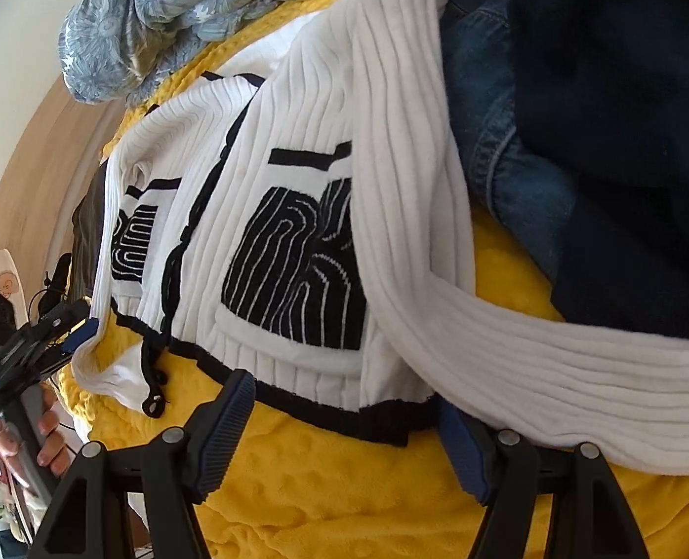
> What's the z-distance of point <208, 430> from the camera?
2.9 inches
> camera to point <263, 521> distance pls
4.4 inches
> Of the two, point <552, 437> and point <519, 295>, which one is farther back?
point <519, 295>
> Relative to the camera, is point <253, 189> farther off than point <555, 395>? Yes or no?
yes
